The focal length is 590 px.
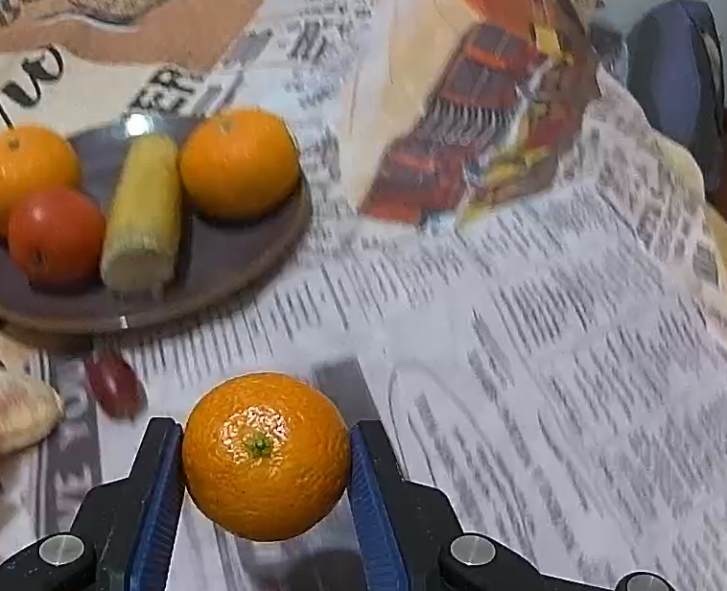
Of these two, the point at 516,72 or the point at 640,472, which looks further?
the point at 516,72

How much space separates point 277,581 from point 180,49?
0.427 metres

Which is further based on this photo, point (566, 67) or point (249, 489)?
point (566, 67)

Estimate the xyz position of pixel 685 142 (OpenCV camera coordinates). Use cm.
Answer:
(74.1, -33.5, 117.4)

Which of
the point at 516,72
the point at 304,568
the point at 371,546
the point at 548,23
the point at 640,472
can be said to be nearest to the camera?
the point at 371,546

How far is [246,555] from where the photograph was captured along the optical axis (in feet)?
0.626

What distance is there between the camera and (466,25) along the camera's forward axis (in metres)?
0.438

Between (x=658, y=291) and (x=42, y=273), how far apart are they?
0.970 ft

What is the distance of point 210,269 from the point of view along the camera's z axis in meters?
0.280

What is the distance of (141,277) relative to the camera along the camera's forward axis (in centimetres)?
25.8

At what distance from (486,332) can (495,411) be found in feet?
0.129

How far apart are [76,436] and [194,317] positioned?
0.076 meters

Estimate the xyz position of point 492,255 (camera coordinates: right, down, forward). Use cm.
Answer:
(6.4, -1.9, 28.9)

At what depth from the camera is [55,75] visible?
422mm

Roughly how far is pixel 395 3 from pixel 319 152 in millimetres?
216

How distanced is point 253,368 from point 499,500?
0.113m

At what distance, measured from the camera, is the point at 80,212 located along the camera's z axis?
0.254m

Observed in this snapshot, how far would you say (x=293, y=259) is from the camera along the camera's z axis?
0.287m

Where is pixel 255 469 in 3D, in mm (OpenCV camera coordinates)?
(-19, 31, 101)

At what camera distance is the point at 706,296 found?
26.9cm

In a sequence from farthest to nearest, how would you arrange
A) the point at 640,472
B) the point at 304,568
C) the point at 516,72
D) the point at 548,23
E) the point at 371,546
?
the point at 548,23 > the point at 516,72 > the point at 640,472 > the point at 304,568 > the point at 371,546

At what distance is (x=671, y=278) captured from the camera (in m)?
0.278

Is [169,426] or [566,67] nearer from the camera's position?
[169,426]
